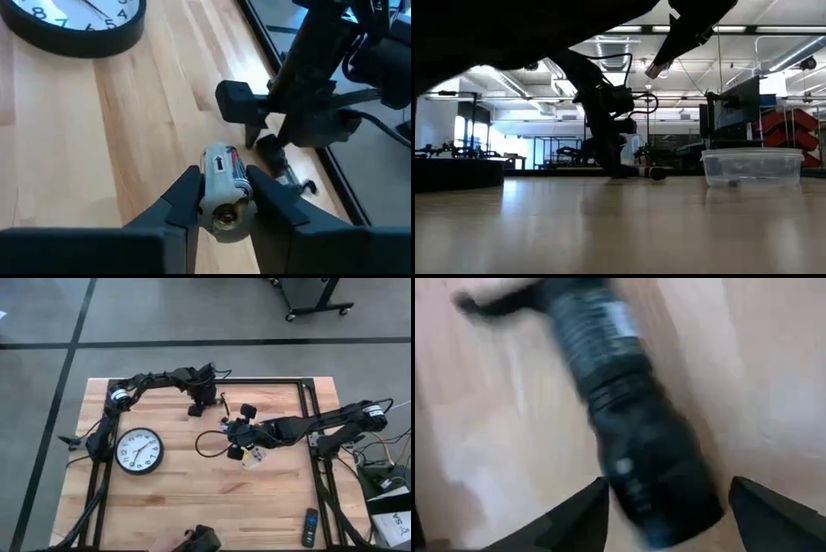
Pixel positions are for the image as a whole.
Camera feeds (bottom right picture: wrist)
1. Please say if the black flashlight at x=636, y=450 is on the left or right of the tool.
left
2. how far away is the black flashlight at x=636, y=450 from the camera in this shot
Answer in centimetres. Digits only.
9.3
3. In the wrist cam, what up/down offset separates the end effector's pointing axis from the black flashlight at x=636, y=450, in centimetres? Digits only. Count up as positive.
2.0
